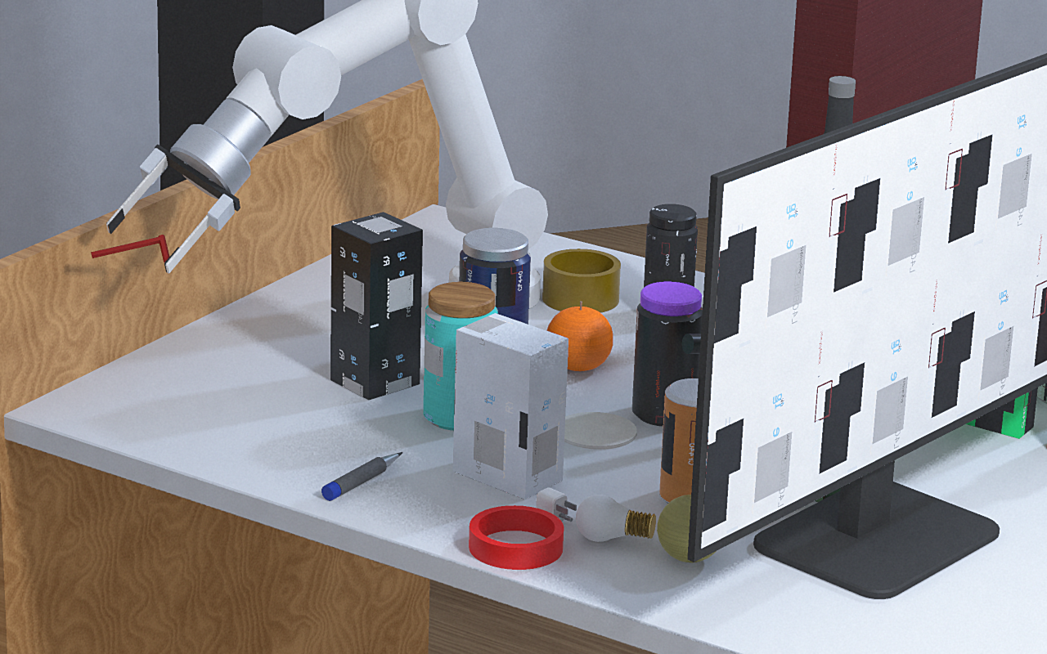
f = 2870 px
(1) What's the camera depth reading for the box at 510,405?
A: 0.7m
B: 1.4m
C: 2.9m
D: 5.9m
Solution: C
(2) What's the camera depth reading for point 333,314?
A: 6.4m
B: 25.7m
C: 3.2m
D: 12.8m
Solution: C
(3) What's the camera depth reading for the coaster at 599,430?
A: 5.3m
B: 3.1m
Solution: B
